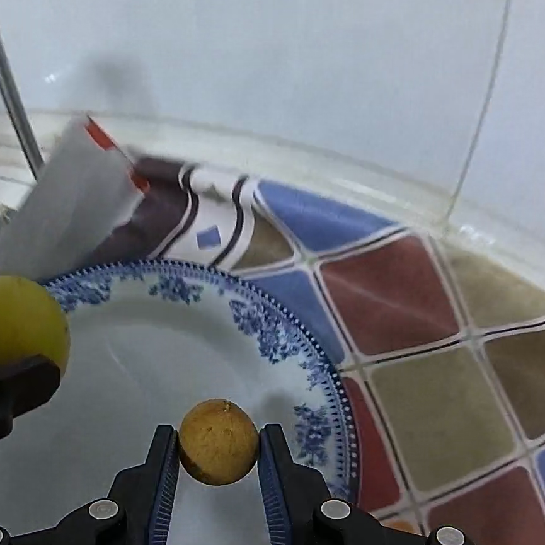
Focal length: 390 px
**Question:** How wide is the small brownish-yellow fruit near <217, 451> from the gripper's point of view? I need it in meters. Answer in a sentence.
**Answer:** Edge to edge, the small brownish-yellow fruit near <217, 451> spans 0.024 meters.

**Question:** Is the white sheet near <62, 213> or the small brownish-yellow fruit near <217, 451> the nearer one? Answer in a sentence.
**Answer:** Of the white sheet near <62, 213> and the small brownish-yellow fruit near <217, 451>, the one in front from the camera's view is the small brownish-yellow fruit.

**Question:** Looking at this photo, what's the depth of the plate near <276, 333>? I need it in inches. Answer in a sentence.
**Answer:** The depth of the plate near <276, 333> is 7.4 inches.

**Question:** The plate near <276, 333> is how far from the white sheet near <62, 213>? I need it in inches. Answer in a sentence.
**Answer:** The vector from the white sheet near <62, 213> to the plate near <276, 333> has a length of 5.7 inches.

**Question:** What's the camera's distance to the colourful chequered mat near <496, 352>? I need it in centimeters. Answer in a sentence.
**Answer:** The z-distance from the camera to the colourful chequered mat near <496, 352> is 17.8 centimeters.

